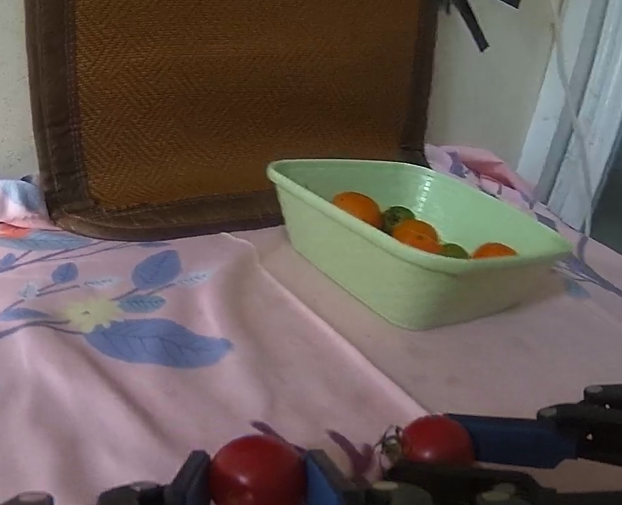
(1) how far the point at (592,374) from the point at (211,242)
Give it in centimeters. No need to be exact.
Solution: roughly 26 cm
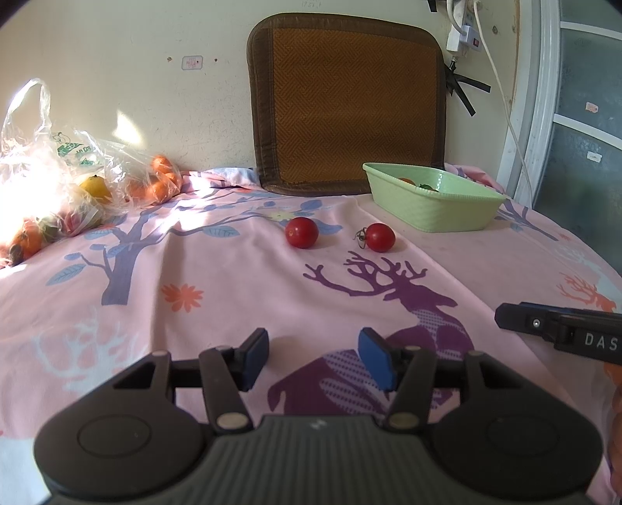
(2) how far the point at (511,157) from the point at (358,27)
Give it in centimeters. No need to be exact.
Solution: roughly 51 cm
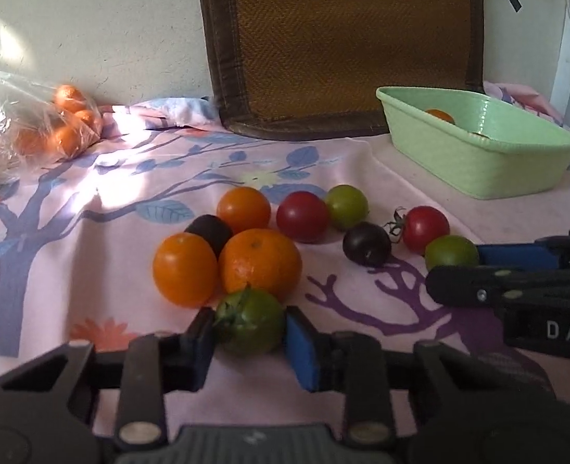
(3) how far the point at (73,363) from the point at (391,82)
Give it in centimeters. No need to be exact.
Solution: roughly 47 cm
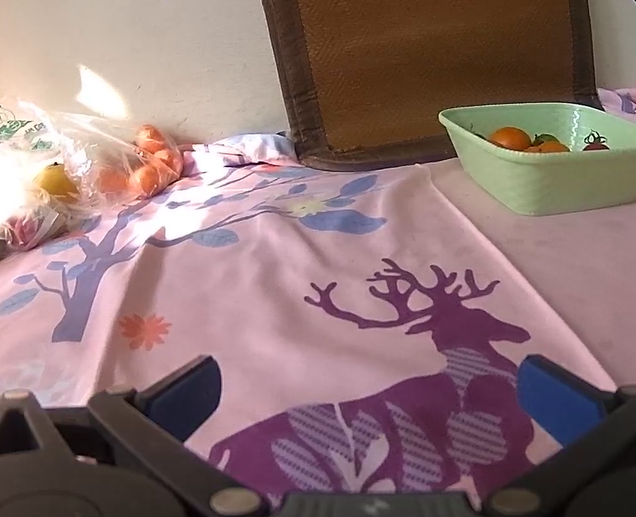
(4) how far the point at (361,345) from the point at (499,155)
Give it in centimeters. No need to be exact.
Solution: roughly 16 cm
